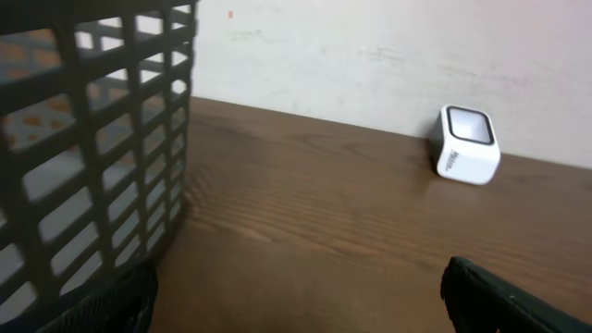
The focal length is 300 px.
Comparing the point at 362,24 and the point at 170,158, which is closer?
the point at 170,158

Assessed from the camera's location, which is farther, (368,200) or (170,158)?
(368,200)

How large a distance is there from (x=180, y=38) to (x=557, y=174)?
0.674 meters

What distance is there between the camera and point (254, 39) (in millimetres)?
546

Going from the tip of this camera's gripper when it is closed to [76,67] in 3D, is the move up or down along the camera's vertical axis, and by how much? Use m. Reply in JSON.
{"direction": "up", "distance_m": 0.072}

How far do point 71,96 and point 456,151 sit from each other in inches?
18.75

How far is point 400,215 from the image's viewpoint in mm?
384

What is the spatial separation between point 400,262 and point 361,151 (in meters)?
0.233

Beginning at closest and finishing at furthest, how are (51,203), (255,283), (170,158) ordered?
1. (51,203)
2. (170,158)
3. (255,283)

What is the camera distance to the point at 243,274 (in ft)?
0.905

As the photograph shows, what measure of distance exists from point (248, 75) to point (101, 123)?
0.471 meters

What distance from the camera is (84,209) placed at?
14.2 cm

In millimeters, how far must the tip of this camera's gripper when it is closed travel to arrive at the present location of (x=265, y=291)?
188

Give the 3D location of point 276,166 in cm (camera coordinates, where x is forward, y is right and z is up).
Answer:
(43.1, -3.2, 0.0)

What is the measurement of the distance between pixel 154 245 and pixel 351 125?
1.463 feet

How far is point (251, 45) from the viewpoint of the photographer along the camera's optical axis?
0.552 metres

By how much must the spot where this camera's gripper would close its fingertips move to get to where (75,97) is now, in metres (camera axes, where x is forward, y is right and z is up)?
(0.021, -0.086, 0.061)

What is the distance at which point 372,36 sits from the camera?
0.524 meters

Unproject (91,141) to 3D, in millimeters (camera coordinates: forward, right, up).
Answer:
(131, -91, 11)

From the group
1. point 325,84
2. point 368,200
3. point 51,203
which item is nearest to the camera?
point 51,203

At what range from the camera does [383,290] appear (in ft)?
0.933

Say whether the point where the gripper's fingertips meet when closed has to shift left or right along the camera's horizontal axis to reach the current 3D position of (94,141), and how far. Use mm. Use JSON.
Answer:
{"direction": "left", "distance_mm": 90}

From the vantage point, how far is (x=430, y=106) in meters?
0.570

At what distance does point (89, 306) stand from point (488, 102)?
0.649 m

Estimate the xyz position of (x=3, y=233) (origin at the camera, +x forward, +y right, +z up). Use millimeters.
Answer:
(101, -100, -23)

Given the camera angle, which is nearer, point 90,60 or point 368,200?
point 90,60

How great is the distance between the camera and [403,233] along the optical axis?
35.6cm
